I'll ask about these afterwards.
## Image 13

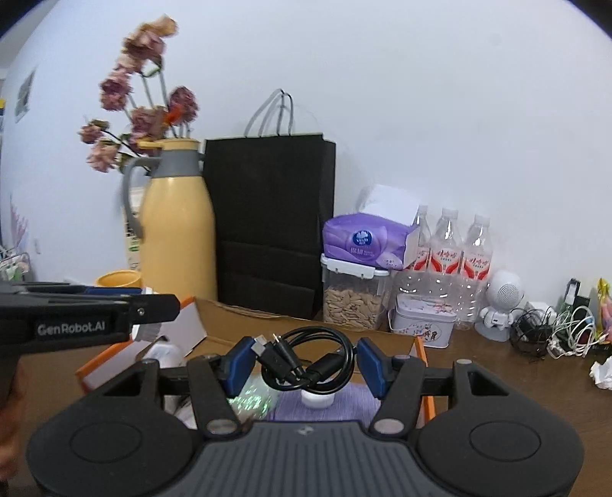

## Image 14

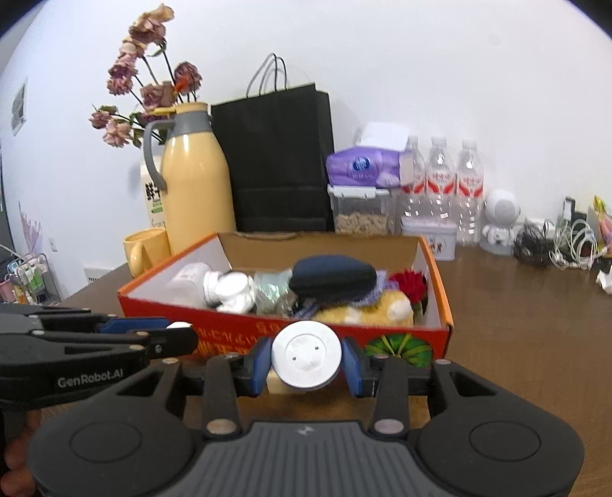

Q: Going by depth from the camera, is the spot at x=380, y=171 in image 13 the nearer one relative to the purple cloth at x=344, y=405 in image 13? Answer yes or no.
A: No.
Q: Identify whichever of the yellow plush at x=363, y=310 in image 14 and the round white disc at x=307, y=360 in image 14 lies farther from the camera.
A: The yellow plush.
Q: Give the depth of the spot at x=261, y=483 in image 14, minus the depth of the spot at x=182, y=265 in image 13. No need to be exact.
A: -0.38 m.
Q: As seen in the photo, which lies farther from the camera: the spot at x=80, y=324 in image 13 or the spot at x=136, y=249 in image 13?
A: The spot at x=136, y=249 in image 13.
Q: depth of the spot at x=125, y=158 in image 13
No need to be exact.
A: Roughly 0.48 m.
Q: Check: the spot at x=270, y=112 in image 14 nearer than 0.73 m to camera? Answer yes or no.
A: Yes.
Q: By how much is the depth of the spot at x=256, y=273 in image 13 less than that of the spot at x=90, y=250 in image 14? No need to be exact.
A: 0.49 m.
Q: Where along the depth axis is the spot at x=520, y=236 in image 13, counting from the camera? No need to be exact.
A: Roughly 0.46 m.
